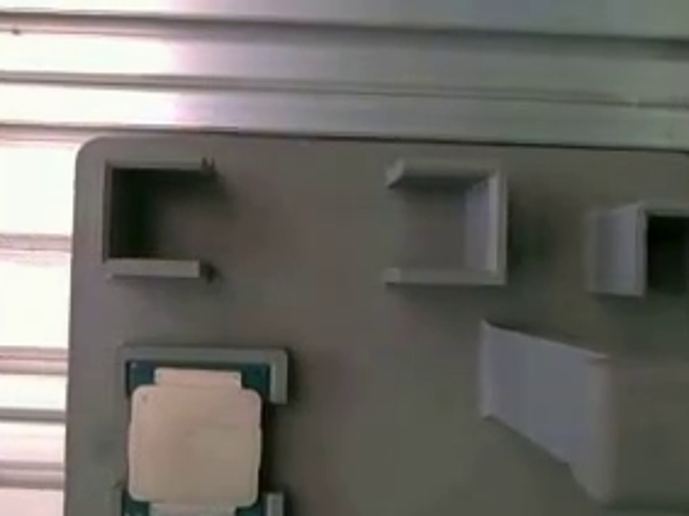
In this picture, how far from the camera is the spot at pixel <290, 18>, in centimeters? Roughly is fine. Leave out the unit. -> 34
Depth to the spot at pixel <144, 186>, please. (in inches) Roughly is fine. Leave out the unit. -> 13
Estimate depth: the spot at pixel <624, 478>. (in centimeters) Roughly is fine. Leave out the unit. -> 20
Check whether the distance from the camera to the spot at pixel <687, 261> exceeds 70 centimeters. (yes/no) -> no
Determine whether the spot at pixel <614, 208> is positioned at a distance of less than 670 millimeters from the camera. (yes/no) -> yes
